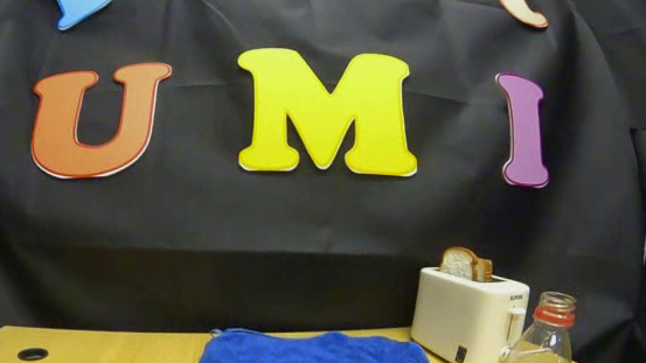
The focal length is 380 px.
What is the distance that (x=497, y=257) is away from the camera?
0.752 m

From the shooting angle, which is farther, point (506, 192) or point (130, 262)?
point (506, 192)

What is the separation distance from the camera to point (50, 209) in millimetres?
576

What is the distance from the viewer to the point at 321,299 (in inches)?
26.34

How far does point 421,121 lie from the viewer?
30.13 inches

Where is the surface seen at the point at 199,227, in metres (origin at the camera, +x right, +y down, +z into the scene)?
(-0.223, 0.090, 0.637)

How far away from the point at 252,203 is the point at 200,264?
0.524ft

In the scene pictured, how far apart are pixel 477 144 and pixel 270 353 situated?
2.098ft

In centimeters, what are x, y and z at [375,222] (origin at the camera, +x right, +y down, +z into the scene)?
(10.2, 8.5, 70.5)

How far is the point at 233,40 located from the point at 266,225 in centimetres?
46.5

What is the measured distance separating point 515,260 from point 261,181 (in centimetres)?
59.6

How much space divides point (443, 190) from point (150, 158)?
0.580 meters

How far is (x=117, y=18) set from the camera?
28.87 inches

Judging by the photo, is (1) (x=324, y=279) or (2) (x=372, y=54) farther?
(2) (x=372, y=54)

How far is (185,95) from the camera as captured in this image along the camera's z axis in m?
0.705

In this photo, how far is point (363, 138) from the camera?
73.6 cm

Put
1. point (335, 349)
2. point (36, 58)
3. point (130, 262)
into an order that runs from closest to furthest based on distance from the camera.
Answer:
1. point (335, 349)
2. point (130, 262)
3. point (36, 58)

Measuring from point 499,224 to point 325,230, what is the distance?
0.401 meters

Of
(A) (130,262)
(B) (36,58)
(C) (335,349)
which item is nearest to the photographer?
(C) (335,349)

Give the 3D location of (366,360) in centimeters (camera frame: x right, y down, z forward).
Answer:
(7.6, 28.7, 48.2)

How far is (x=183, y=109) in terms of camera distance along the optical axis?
0.696m

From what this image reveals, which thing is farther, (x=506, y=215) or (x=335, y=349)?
(x=506, y=215)

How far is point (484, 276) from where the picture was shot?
1.940 ft
